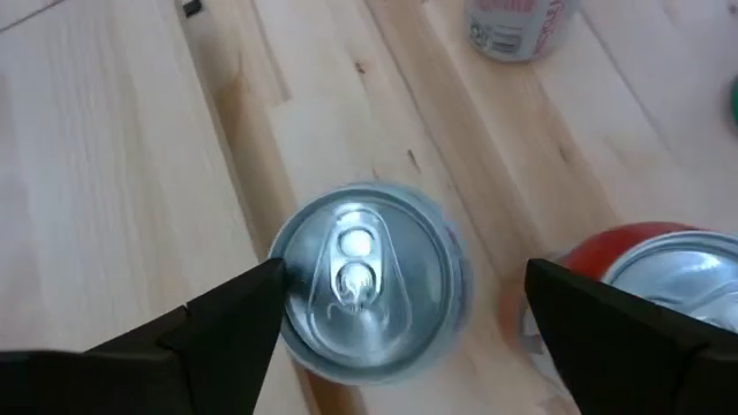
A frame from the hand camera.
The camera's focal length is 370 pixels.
Do you think the spot at (676, 96) or the silver can at (363, 283) is closer to the camera?

The silver can at (363, 283).

What's the z-distance of the spot at (412, 289) from the camera?

10.8 centimeters.

For this image, determine the depth of the red can at (669, 271).

9.3 centimeters.

Give the 3D distance separating the spot at (412, 289) and the silver can at (363, 283).

1.4 centimeters.

What's the range from the camera to the spot at (424, 269)?

10.9 centimeters.

Need to know how much deeper the spot at (153, 216) is than the spot at (300, 228).

9.0 centimeters.

